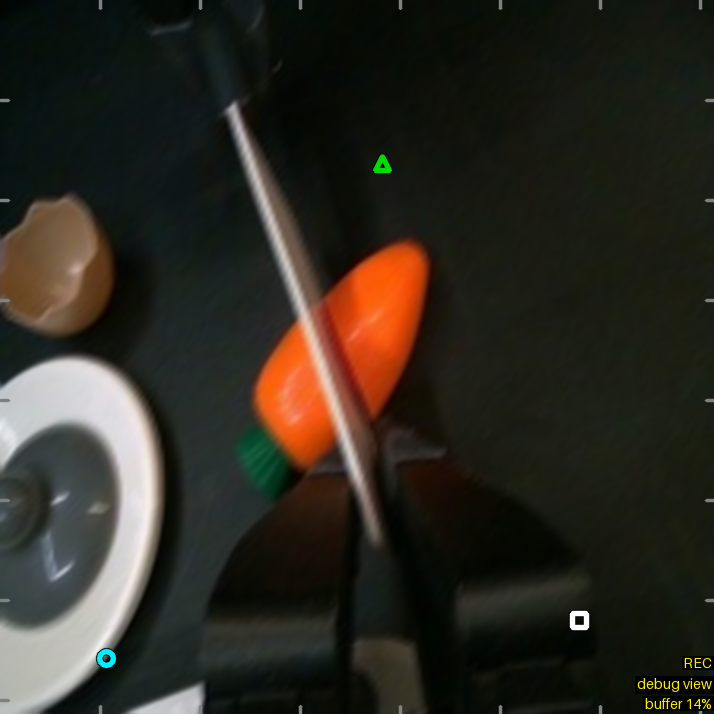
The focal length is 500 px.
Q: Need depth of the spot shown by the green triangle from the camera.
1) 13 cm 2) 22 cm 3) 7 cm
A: 2
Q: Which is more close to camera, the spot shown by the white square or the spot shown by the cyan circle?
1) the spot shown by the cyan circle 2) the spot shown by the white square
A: 2
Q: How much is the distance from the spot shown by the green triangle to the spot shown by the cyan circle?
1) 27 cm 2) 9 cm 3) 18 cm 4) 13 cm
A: 3
